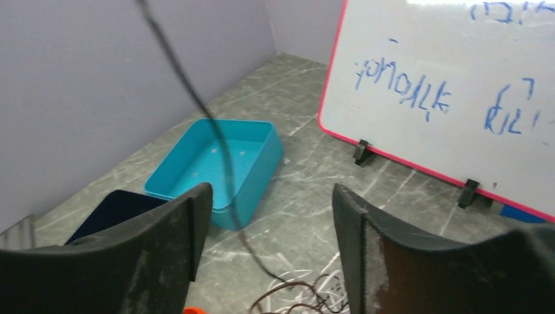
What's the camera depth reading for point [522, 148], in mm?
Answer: about 303 mm
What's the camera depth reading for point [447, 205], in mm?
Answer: about 368 mm
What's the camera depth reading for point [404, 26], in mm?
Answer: about 382 mm
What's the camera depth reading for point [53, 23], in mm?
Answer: about 489 mm
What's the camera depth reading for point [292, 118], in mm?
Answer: about 579 mm
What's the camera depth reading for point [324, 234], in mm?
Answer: about 387 mm
